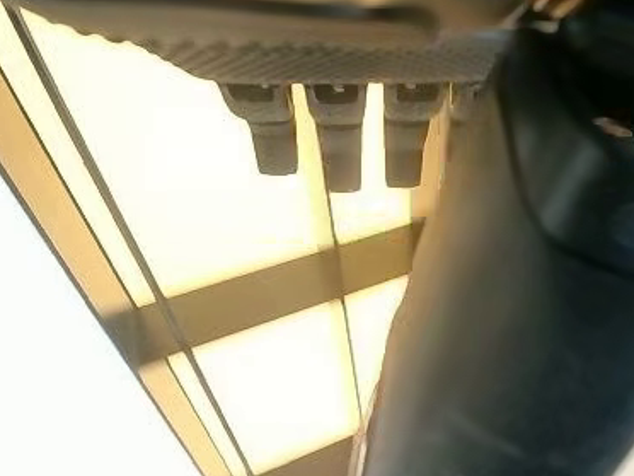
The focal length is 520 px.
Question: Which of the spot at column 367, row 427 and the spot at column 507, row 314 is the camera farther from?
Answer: The spot at column 367, row 427

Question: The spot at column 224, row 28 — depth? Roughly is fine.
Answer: ~7 centimetres

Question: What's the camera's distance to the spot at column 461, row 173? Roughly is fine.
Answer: ~7 centimetres

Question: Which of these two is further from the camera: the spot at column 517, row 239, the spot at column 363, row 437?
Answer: The spot at column 363, row 437

